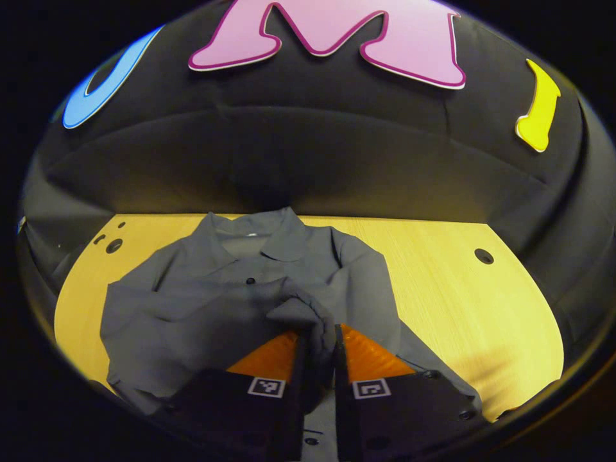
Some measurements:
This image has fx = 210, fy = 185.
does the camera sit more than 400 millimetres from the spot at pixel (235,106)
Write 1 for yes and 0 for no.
0
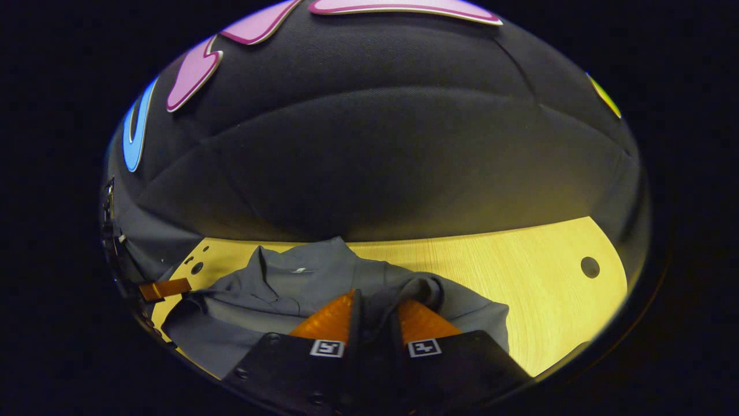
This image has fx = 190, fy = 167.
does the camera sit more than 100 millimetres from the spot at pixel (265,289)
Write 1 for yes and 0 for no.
1
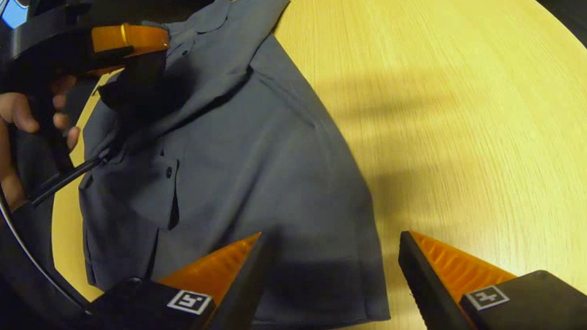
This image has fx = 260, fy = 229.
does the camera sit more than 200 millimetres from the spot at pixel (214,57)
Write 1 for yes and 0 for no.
1
